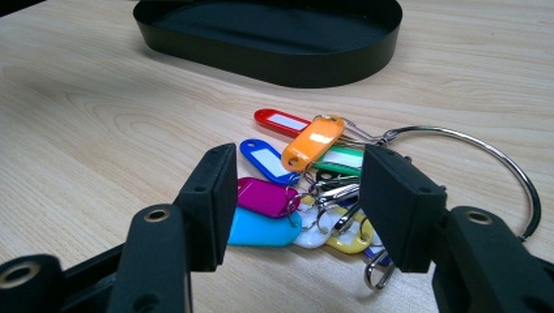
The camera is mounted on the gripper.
What is the depth of the orange tag relative to the black oval tray at (x=310, y=43), as seen from the camera: closer or farther? Answer in JSON. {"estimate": "closer"}
Which vertical direction in the image is the black oval tray at (x=310, y=43) from the orange tag? Answer up or down. Answer in JSON. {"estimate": "up"}
